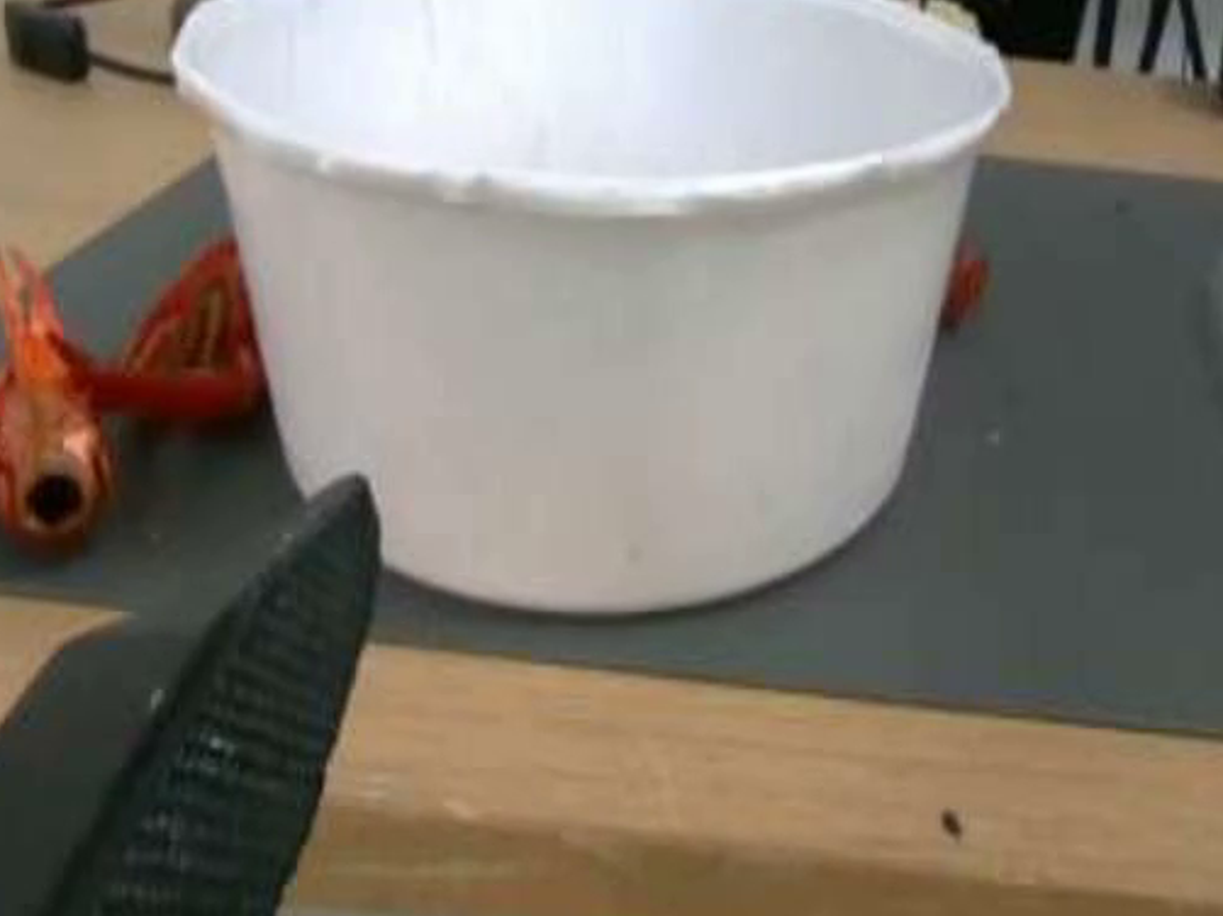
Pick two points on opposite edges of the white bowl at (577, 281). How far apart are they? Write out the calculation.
Actual size ~ 17.0 cm
Endpoints: (246, 270), (943, 295)
Size in pixels = sqrt((943 - 246)**2 + (295 - 270)**2) = 697 px
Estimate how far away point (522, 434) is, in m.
0.26
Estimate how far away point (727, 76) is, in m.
0.43
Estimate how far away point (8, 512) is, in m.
0.28
